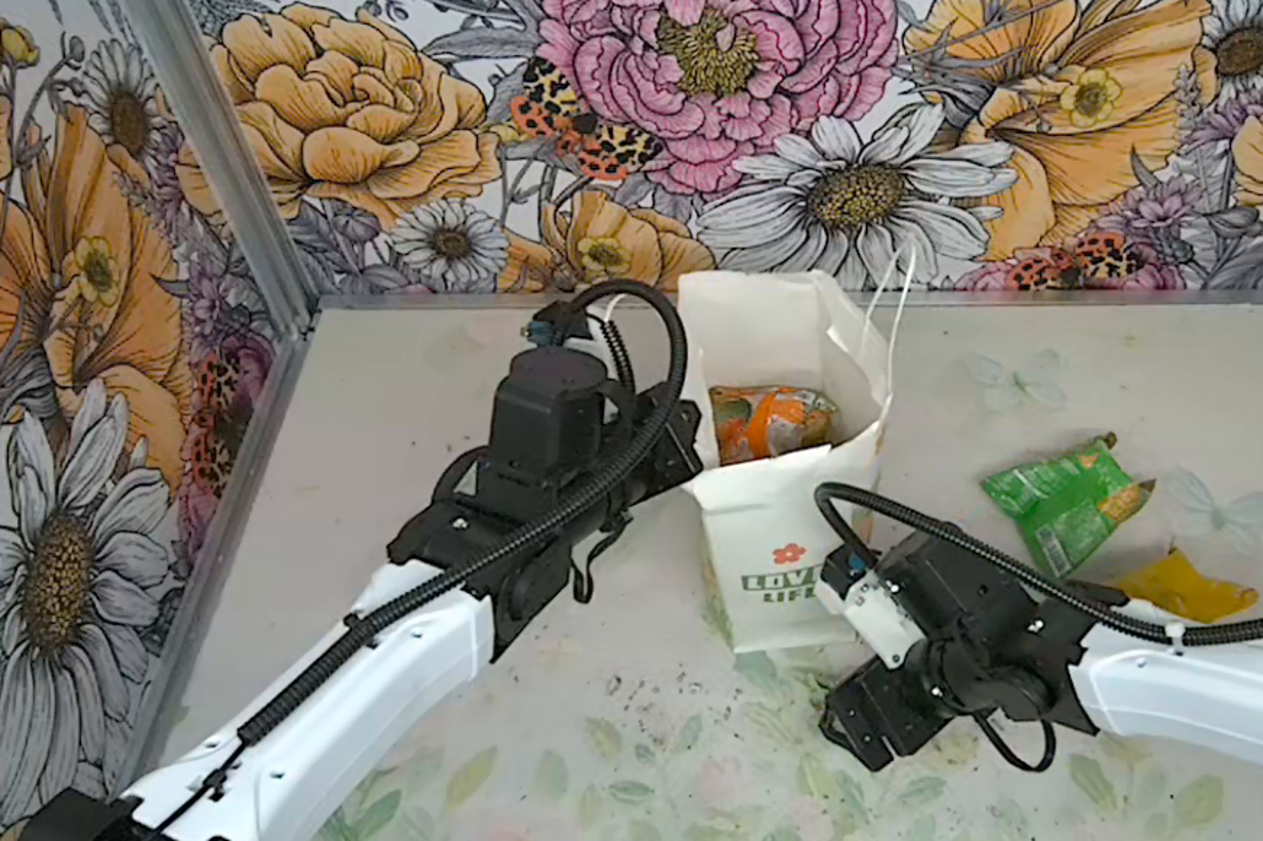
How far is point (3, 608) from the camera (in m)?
0.81
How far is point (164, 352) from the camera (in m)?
1.03
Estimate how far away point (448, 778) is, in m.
0.90
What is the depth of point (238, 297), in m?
1.16
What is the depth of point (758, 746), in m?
0.92
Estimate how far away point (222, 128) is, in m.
1.07
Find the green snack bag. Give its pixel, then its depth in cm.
(1075, 505), 100.4 cm
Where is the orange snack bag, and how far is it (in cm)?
(749, 423), 96.2 cm
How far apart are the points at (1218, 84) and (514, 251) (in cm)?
75.3
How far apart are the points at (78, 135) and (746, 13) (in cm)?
56.9
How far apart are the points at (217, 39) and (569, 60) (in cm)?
32.5
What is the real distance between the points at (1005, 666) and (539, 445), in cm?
30.2
